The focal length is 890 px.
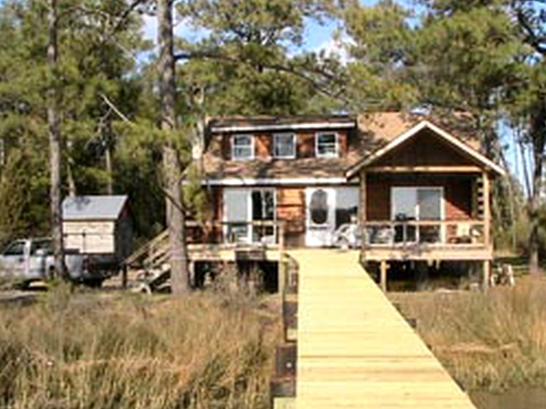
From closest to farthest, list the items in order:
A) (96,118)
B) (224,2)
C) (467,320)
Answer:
(467,320)
(96,118)
(224,2)

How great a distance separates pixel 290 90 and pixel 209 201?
4724mm

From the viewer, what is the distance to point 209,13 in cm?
3841

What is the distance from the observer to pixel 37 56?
78.7ft

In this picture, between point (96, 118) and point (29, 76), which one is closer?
point (29, 76)

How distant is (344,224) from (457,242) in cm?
355

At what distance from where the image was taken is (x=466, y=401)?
6665 millimetres

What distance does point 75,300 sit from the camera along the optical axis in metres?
18.6

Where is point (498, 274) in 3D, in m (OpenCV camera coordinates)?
(6.69, 2.09, 26.18)

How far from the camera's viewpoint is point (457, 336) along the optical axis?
1585 cm

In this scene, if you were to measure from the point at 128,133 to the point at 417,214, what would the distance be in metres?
11.4

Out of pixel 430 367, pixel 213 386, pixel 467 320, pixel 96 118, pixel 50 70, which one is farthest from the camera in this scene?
pixel 96 118

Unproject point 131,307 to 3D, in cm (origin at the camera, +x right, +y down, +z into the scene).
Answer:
(-269, 196, 1688)

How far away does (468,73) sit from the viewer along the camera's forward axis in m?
25.9

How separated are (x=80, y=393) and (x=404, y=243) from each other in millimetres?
13349

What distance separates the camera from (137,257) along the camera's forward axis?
26.9 m

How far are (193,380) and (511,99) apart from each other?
16.6m

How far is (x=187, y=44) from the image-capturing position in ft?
128

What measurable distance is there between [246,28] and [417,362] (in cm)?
3178

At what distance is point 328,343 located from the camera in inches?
357

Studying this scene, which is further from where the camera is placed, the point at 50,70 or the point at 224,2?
the point at 224,2

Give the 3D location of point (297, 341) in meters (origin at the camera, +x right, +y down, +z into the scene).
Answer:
(0.26, 1.45, 9.34)

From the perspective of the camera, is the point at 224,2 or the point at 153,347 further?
the point at 224,2
